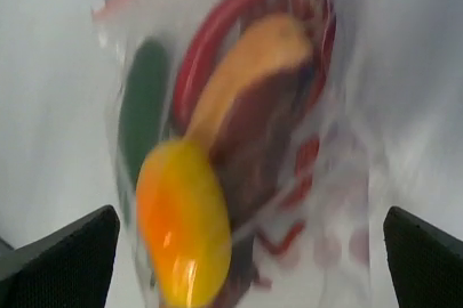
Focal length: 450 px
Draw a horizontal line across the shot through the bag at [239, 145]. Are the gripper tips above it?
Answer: No.
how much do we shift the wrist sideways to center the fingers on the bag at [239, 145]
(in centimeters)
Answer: 0.7 centimetres left.
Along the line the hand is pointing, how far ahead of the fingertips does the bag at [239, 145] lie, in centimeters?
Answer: 15.4 centimetres.
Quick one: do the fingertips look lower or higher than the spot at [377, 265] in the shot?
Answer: Higher.
